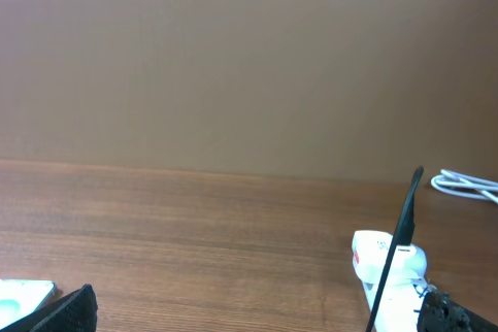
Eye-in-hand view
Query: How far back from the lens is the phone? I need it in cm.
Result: The camera is 32.2 centimeters from the phone.
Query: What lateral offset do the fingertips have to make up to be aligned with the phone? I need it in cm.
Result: For the phone: 24.2 centimeters left.
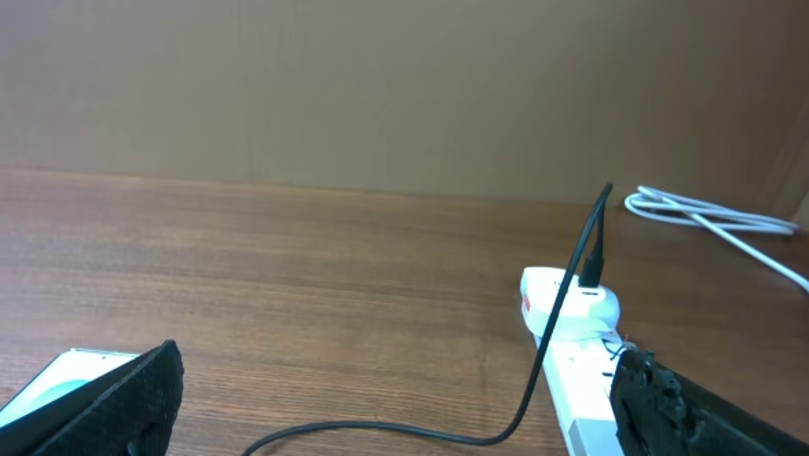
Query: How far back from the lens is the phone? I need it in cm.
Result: The camera is 31.5 centimeters from the phone.
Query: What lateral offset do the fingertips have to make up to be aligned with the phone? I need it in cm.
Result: For the phone: 22.8 centimeters left.
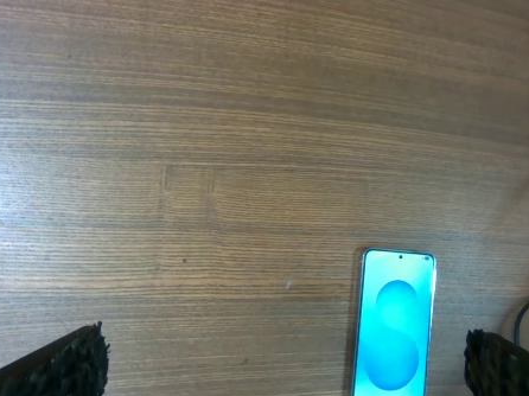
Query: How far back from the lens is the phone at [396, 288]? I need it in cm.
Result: The camera is 33.6 centimeters from the phone.
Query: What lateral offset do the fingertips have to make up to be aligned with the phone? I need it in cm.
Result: For the phone: 9.0 centimeters right.
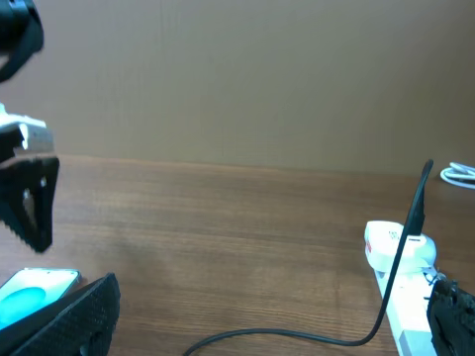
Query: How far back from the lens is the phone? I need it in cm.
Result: The camera is 32.1 centimeters from the phone.
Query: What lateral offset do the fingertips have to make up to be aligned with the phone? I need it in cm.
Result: For the phone: 24.1 centimeters left.
